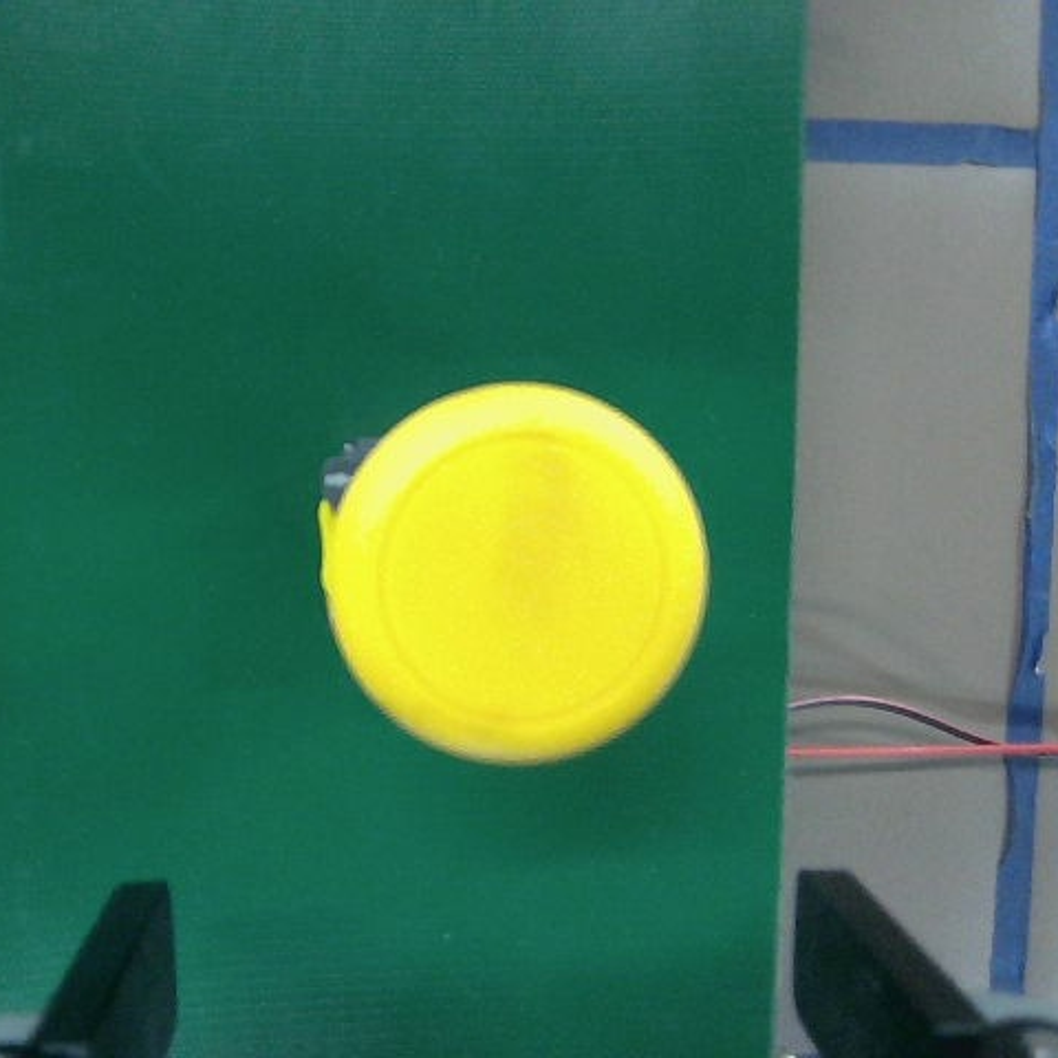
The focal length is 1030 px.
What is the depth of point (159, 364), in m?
0.166
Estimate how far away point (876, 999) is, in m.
0.119
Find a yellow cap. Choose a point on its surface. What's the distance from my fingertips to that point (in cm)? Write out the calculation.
Where the fingertips would meet: at (476, 898), depth ≈ 16.0 cm
Yellow cap: at (512, 571), depth ≈ 13.5 cm
Ahead = object depth - fingertip depth = 13.5 - 16.0 = -2.5 cm
Right of the fingertips ≈ 0.3 cm
Down from the fingertips ≈ -5.2 cm
Distance = sqrt(ahead^2 + right^2 + down^2) = sqrt((-2.5)^2 + 0.3^2 + (-5.2)^2) = 5.8 cm
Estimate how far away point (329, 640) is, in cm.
17.3
